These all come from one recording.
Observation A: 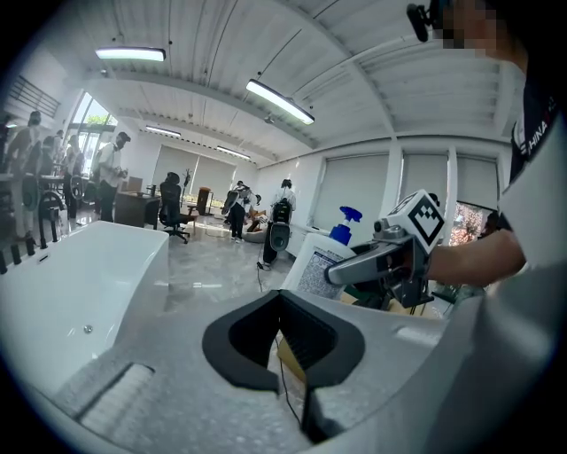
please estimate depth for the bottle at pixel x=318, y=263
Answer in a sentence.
Measured from the camera, the bottle at pixel x=318, y=263 is 0.17 meters away.
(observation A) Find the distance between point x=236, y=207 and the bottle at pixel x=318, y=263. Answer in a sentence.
The straight-line distance between point x=236, y=207 and the bottle at pixel x=318, y=263 is 2.82 meters.
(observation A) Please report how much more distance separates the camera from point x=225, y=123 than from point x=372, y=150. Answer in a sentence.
The additional distance from the camera to point x=225, y=123, beyond point x=372, y=150, is 0.83 meters.
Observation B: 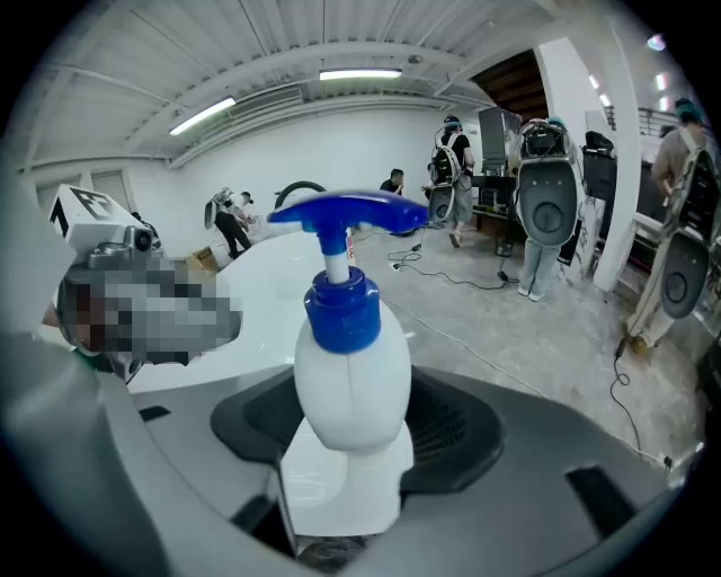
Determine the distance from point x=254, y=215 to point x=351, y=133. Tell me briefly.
Straight-line distance, point x=254, y=215 to point x=351, y=133: 2.69 meters.
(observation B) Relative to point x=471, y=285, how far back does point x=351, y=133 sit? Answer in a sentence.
Relative to the camera, point x=351, y=133 is deeper than point x=471, y=285 by 1.55 meters.
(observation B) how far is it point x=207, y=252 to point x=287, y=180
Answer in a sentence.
The estimated distance from point x=287, y=180 to point x=207, y=252 is 2.19 meters.
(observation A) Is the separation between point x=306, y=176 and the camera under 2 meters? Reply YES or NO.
NO
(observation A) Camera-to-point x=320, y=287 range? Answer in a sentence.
Along the camera's viewing axis, point x=320, y=287 is 0.17 meters out.
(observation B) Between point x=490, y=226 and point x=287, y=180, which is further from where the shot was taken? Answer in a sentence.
Between point x=287, y=180 and point x=490, y=226, the one lying at greater depth is point x=287, y=180.
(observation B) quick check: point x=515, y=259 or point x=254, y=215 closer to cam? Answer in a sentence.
Out of point x=515, y=259 and point x=254, y=215, closest to the camera is point x=515, y=259.
